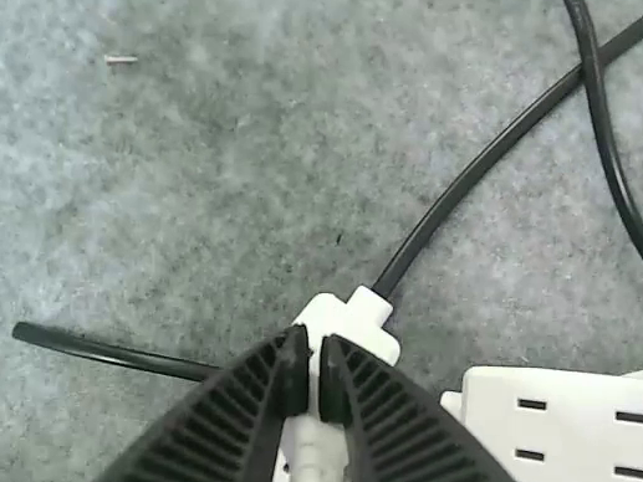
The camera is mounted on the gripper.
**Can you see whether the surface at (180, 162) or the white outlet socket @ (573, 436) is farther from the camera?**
The surface at (180, 162).

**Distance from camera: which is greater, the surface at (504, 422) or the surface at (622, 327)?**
The surface at (622, 327).

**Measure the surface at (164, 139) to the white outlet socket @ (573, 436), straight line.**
Roughly 14.5 centimetres.

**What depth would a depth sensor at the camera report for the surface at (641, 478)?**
Roughly 12.3 centimetres.

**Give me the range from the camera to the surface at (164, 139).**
Roughly 18.5 centimetres.

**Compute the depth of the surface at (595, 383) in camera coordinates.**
Roughly 12.9 centimetres.

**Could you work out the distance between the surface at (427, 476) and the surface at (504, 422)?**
Roughly 5.7 centimetres.

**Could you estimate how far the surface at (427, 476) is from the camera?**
Roughly 8.7 centimetres.

